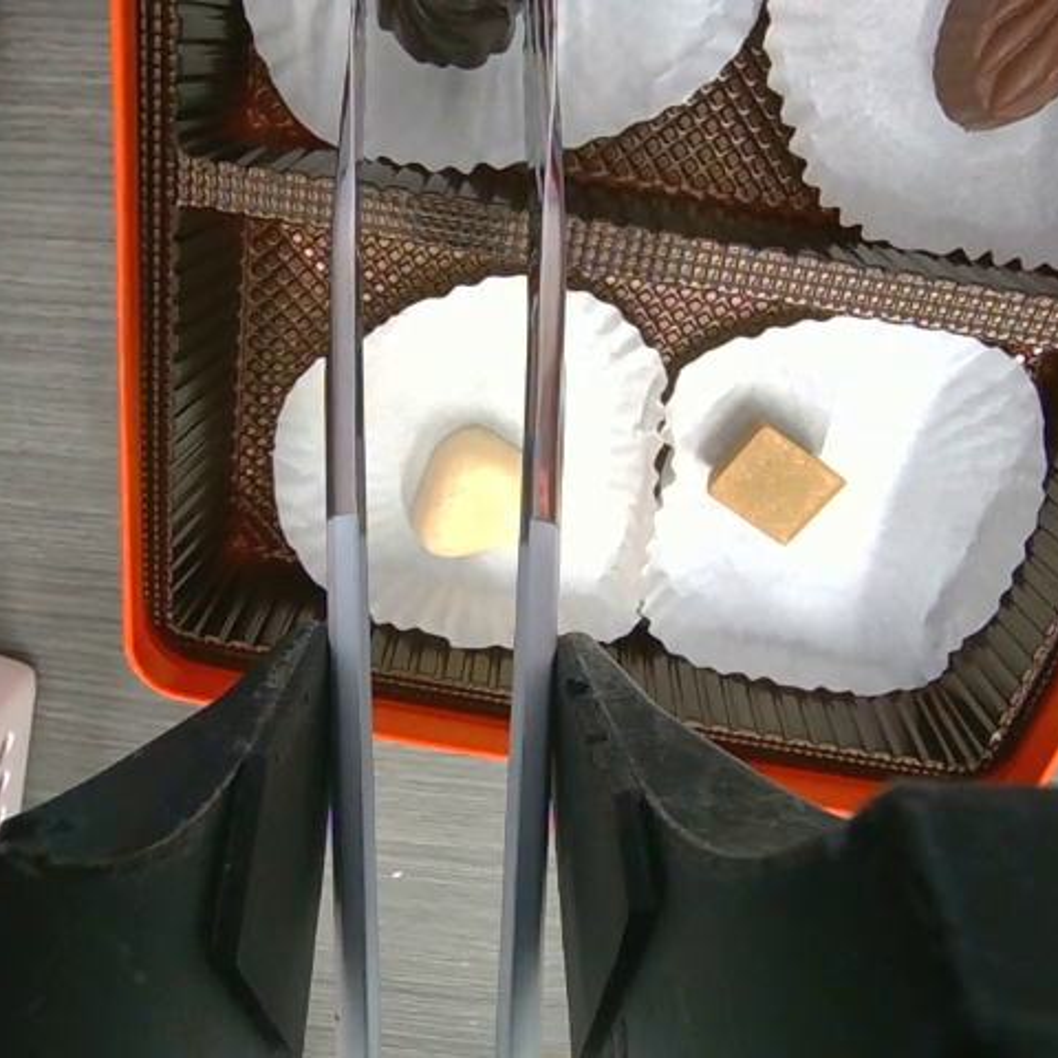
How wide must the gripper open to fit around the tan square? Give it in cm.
2 cm.
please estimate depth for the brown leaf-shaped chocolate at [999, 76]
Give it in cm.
18 cm.
